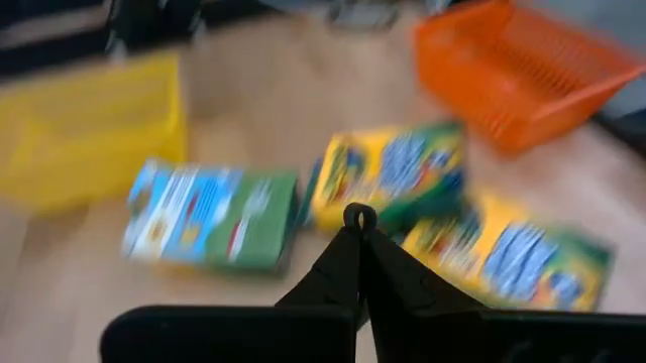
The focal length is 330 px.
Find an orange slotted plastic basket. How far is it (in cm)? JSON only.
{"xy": [519, 72], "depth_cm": 32.3}
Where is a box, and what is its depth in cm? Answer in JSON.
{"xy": [519, 260], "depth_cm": 18.5}
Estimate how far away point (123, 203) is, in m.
0.27
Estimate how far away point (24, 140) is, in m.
0.28
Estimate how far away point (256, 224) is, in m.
0.21
